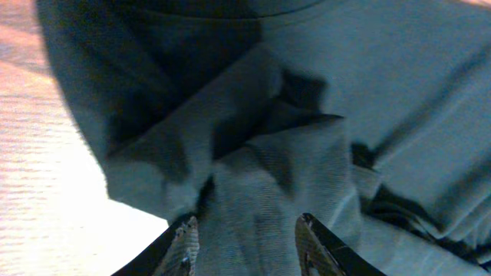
the fabric at (266, 112) height off gripper centerline, wrist view: up 0.027 m
the fabric at (266, 112) left-right relation to gripper: right
distance camera to the fabric at (266, 112): 0.130 m
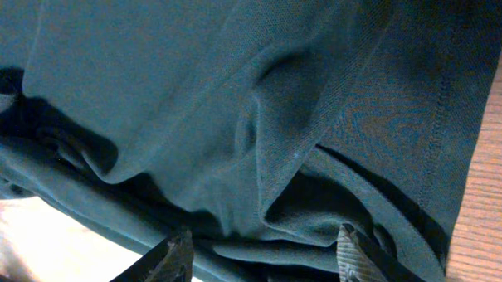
the fabric at (262, 121) height off gripper centerline, wrist view: up 0.025 m
distance camera to the fabric at (262, 121): 0.142 m
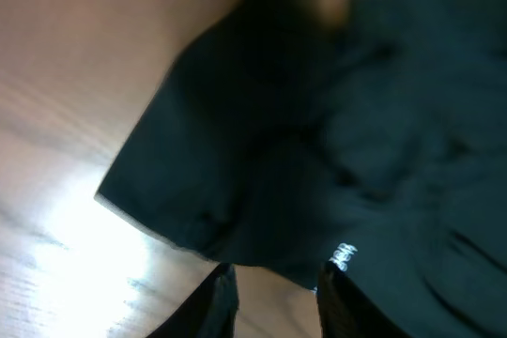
distance camera to the black fabric at (365, 137): 0.263 m
